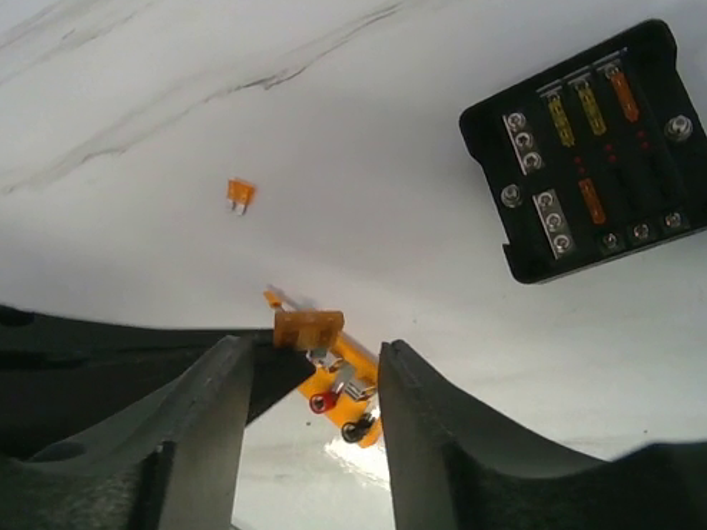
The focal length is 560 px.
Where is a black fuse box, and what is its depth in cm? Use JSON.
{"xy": [596, 156], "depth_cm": 23.5}
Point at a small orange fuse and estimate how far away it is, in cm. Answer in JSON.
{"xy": [242, 192], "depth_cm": 36.1}
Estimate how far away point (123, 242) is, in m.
0.420
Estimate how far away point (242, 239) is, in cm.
36.1
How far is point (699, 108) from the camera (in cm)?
23.9
